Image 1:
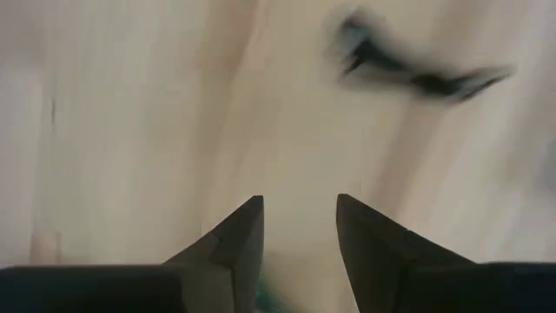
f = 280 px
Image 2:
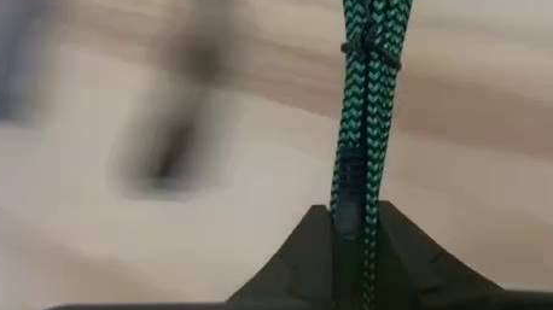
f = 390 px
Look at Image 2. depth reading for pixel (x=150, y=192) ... 0.222 m
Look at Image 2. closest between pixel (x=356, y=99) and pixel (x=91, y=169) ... Pixel (x=356, y=99)
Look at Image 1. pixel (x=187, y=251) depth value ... 0.062 m
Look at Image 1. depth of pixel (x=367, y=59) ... 0.169 m
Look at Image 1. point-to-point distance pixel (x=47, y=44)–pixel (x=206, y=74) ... 0.076 m
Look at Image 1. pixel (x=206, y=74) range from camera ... 0.153 m
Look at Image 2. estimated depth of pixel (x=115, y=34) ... 0.239 m
